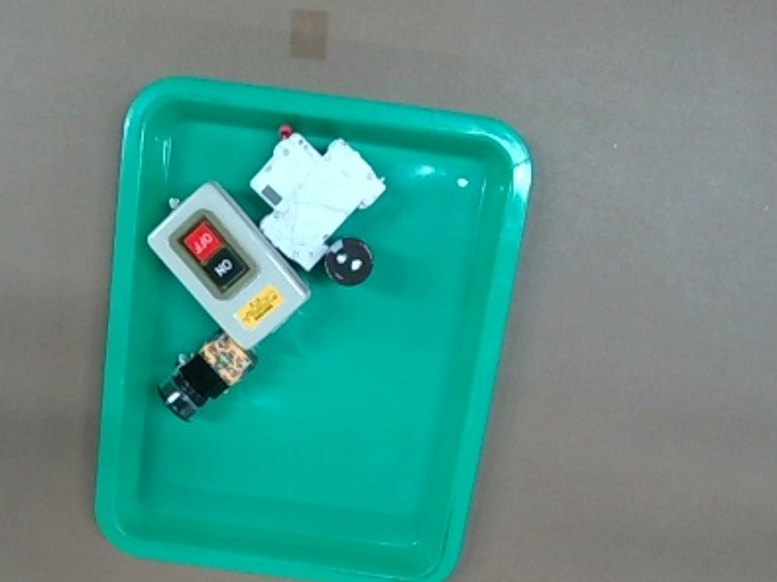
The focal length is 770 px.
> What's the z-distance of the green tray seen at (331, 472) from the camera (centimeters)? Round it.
About 56 centimeters.
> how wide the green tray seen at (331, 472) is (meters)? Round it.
About 0.26 meters.
